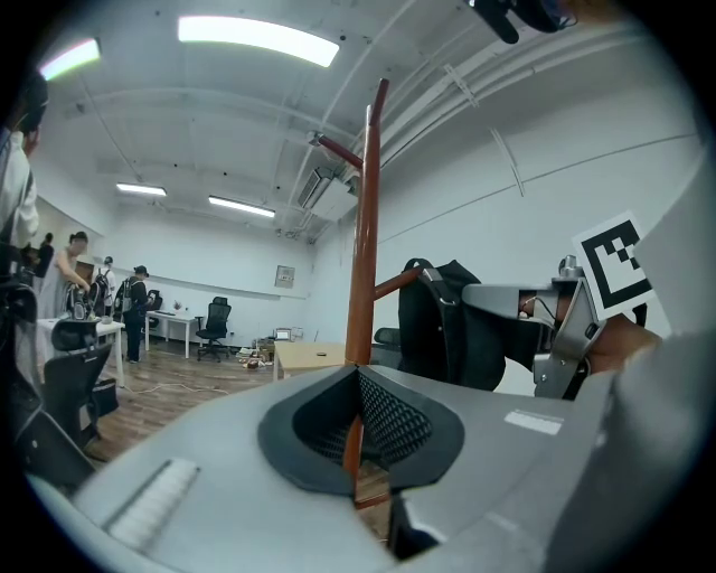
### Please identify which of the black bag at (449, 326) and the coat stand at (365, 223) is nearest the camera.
black bag

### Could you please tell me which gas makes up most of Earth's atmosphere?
Nitrogen

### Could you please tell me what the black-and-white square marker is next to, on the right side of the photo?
A metal gripper mechanism

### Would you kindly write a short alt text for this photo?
Fisheye gripper view of a bright workroom

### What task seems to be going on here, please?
Hanging up or taking down a bag

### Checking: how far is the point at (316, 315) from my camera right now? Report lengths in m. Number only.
3.82

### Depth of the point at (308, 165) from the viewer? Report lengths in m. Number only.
2.42

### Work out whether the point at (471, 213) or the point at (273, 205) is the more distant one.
point at (273, 205)

